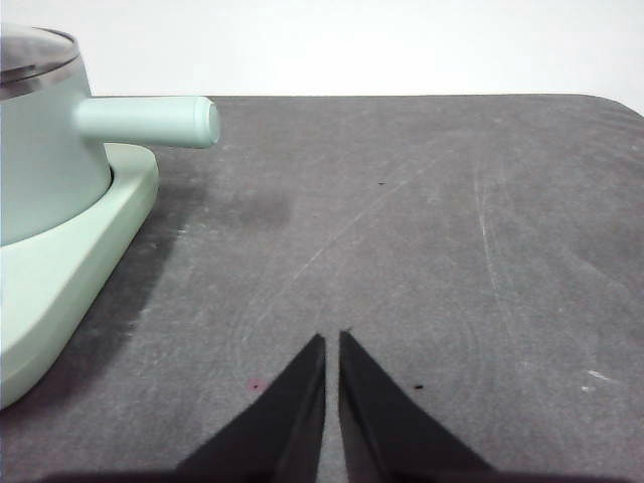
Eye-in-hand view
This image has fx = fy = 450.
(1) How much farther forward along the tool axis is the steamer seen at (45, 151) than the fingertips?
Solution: Approximately 6.2 in.
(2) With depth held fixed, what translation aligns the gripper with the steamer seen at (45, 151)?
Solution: 6.4 in left and 1.0 in up.
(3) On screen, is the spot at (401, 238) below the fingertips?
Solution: No.
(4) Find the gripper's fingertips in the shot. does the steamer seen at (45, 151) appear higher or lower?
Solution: Higher.
